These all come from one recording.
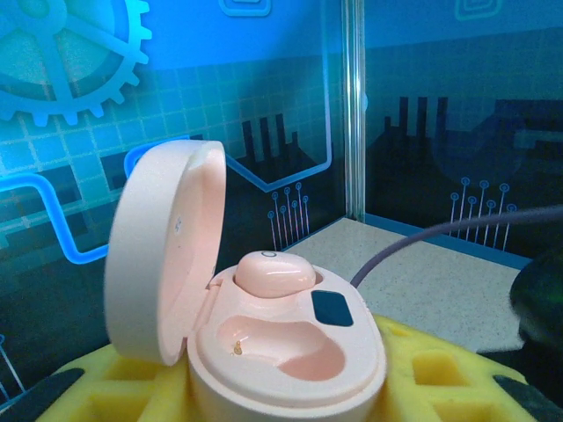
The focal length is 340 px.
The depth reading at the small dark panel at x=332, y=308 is 0.08 m.
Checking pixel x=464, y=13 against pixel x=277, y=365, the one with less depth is pixel x=277, y=365.
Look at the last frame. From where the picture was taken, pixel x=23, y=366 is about 0.49 m away.
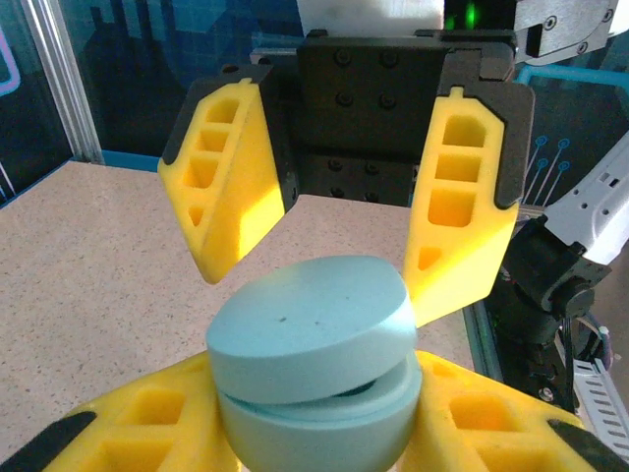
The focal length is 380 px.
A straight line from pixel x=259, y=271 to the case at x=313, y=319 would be 0.47 m long.
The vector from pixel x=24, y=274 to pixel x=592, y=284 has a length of 0.66 m.
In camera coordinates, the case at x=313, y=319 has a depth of 0.06 m.
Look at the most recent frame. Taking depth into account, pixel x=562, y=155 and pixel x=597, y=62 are 0.15 m apart.
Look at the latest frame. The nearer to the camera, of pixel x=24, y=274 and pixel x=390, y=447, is pixel x=390, y=447.
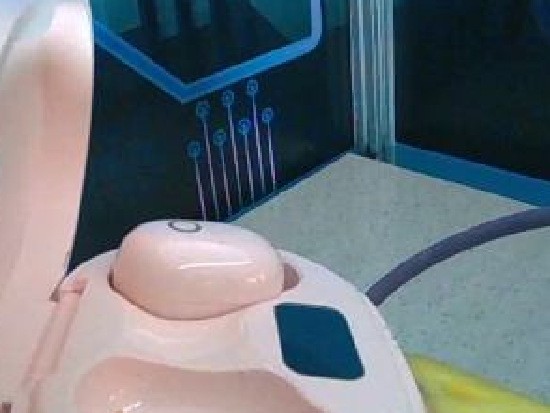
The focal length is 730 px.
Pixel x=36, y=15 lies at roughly 0.06 m from the camera.
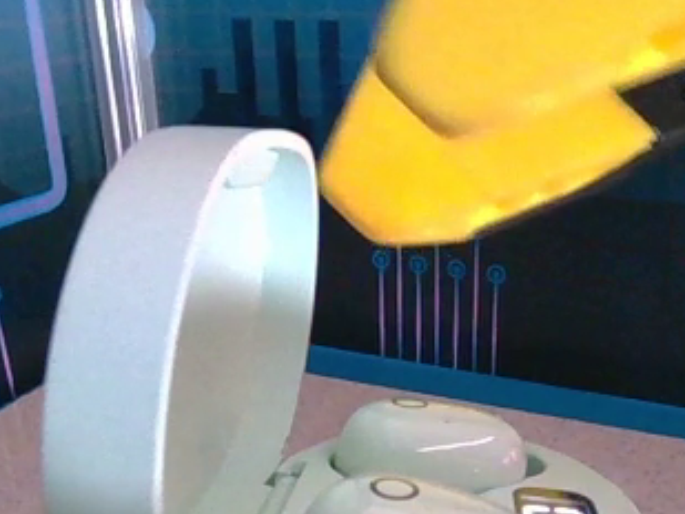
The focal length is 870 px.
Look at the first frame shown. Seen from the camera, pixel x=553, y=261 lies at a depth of 0.17 m.
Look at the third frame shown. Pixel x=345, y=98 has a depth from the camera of 0.92 m.
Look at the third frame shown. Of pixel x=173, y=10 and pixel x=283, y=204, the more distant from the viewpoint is pixel x=283, y=204.
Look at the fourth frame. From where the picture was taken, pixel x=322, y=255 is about 0.82 m away.
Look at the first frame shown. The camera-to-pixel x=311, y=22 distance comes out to 0.71 m.
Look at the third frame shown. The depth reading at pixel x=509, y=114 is 0.83 m.
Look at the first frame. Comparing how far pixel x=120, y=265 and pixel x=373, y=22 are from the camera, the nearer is pixel x=120, y=265.
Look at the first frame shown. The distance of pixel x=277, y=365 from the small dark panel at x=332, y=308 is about 0.02 m.
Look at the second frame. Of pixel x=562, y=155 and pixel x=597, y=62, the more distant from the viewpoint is pixel x=562, y=155.
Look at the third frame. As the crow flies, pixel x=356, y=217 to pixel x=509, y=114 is 0.22 m.
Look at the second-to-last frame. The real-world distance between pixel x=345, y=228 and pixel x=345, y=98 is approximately 0.22 m.
